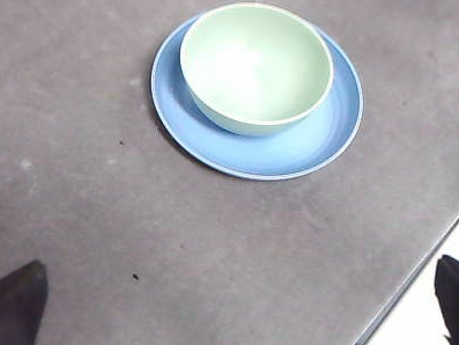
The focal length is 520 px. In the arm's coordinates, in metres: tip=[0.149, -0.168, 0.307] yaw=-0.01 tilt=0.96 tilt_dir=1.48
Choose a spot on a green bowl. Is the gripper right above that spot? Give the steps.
Green bowl: at (256, 64)
Going straight down, the gripper lands: below the picture
Gap right in the picture ≈ 0.040 m
Gap up in the picture ≈ 0.319 m
Picture right, in the arm's axes = (cos(yaw), sin(yaw)) = (cos(-0.01), sin(-0.01)) = (1.000, -0.010)
Picture up, in the arm's axes = (-sin(yaw), cos(yaw)) = (0.010, 1.000)
Move = gap right × picture right + gap up × picture up = 0.040 × (1.000, -0.010) + 0.319 × (0.010, 1.000) = (0.043, 0.319) m
New position = tip + move = (0.149, -0.168) + (0.043, 0.319) = (0.192, 0.151) m
Distance to move = √(0.043² + 0.319²) = 0.322 m
Lined up (within 0.02 m)? 0.322 ≥ 0.02, so no
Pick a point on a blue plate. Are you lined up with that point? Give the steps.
Blue plate: at (295, 152)
Going straight down, the gripper lands: below the picture
Gap right in the picture ≈ 0.076 m
Gap up in the picture ≈ 0.221 m
Picture right, in the arm's axes = (cos(yaw), sin(yaw)) = (cos(-0.01), sin(-0.01)) = (1.000, -0.010)
Picture up, in the arm's axes = (-sin(yaw), cos(yaw)) = (0.010, 1.000)
Move = gap right × picture right + gap up × picture up = 0.076 × (1.000, -0.010) + 0.221 × (0.010, 1.000) = (0.078, 0.220) m
New position = tip + move = (0.149, -0.168) + (0.078, 0.220) = (0.227, 0.052) m
Distance to move = √(0.078² + 0.220²) = 0.233 m
Lined up (within 0.02 m)? 0.233 ≥ 0.02, so no
